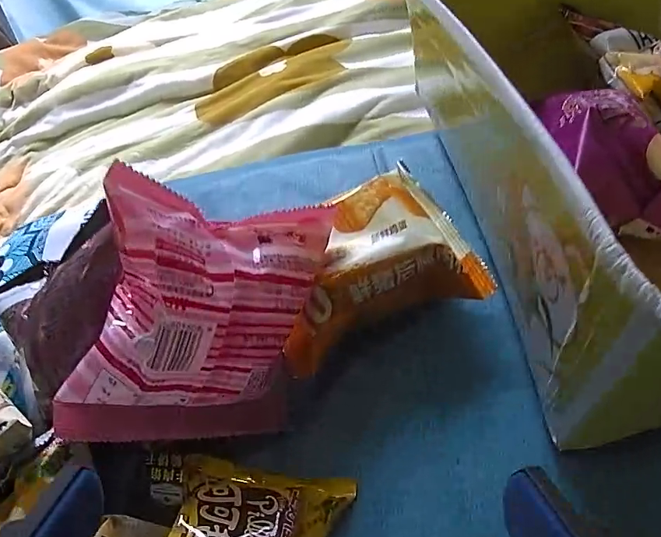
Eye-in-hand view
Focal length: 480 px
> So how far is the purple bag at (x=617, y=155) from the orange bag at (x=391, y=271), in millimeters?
Roughly 139 millimeters.
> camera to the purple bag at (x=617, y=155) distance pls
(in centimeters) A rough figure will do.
Roughly 21 centimeters.
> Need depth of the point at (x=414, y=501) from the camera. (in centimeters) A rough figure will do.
Roughly 21 centimeters.
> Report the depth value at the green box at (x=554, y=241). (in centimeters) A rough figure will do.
Roughly 16 centimeters.
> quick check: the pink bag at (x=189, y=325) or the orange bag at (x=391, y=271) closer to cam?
The pink bag.
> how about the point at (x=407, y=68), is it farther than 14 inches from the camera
Yes.
